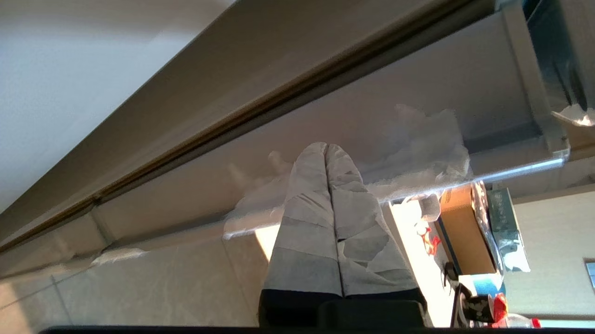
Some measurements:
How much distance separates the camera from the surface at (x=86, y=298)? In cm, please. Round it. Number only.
94
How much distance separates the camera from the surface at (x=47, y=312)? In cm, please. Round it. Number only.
86
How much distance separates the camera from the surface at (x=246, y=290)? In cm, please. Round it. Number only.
138
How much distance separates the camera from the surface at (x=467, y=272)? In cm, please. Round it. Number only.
109
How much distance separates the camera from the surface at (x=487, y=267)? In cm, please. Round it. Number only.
105
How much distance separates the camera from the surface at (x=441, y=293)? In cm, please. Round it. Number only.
95
